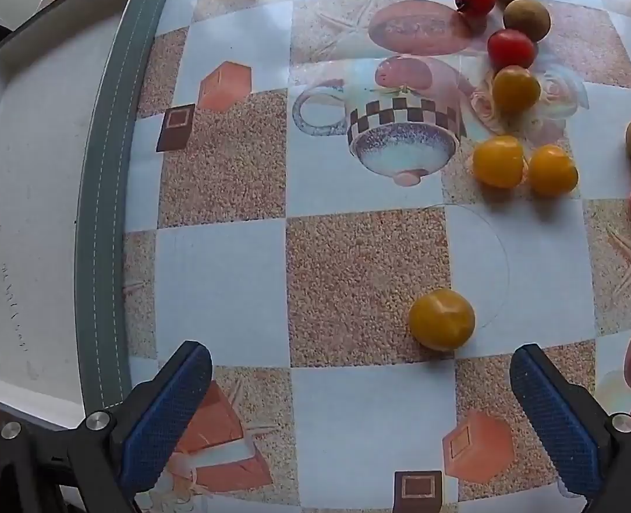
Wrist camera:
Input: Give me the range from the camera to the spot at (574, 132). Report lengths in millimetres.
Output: 128 mm.
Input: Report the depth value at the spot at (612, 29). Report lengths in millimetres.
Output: 126 mm.
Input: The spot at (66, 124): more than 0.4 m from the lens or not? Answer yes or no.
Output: No.
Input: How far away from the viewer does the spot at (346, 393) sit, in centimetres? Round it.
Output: 14 cm.
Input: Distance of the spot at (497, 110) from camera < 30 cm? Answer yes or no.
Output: Yes.
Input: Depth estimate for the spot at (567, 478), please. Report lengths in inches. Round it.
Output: 2 in.
